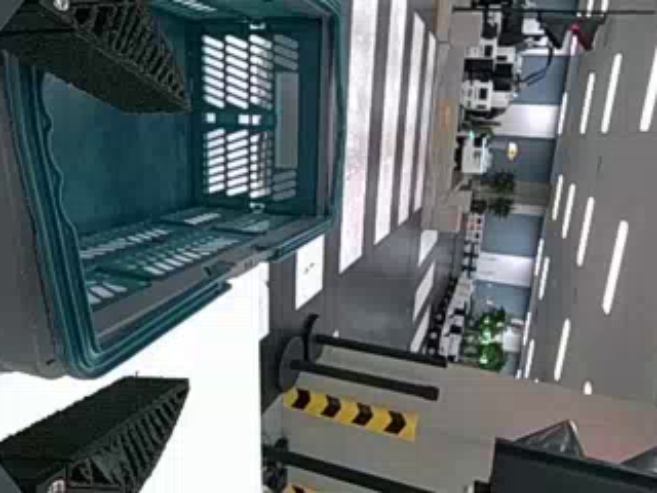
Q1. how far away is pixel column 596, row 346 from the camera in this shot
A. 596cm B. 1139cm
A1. A

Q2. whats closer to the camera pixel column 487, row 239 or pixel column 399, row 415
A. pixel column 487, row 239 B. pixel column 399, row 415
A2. B

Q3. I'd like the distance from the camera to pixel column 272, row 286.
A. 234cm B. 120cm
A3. A

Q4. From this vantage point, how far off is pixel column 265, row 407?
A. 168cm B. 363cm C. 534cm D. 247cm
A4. D

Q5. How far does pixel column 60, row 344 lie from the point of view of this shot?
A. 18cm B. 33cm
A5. A

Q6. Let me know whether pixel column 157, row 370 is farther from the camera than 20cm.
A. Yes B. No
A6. A

